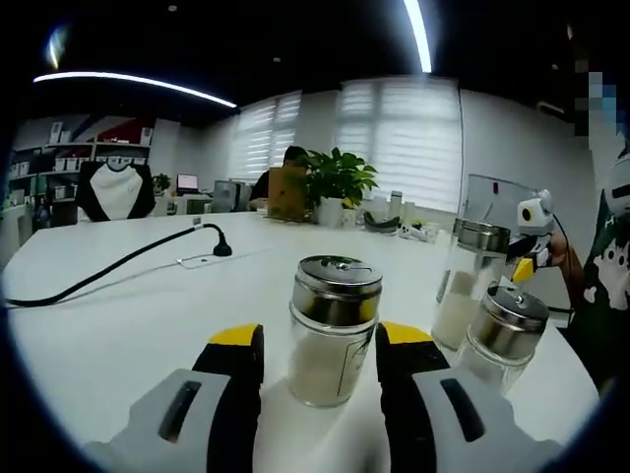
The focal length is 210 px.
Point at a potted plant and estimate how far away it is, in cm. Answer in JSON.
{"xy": [338, 179], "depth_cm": 86.7}
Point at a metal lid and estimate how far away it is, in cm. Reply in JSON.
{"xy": [475, 236], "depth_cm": 13.9}
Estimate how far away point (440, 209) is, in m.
2.069
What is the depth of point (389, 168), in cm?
230.9
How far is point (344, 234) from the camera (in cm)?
77.7
